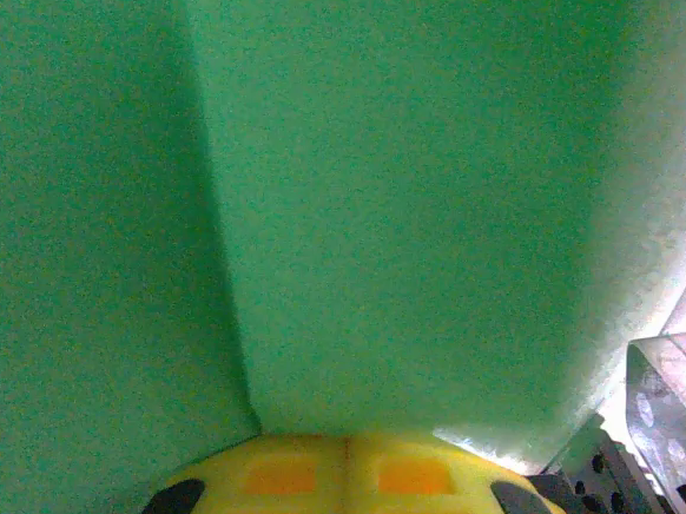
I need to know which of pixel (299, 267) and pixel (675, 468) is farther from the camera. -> pixel (675, 468)
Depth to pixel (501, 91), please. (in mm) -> 82
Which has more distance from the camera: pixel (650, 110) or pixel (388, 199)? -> pixel (650, 110)
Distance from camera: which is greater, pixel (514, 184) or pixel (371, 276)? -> pixel (514, 184)
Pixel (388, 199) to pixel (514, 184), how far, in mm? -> 42
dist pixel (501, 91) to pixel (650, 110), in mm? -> 94
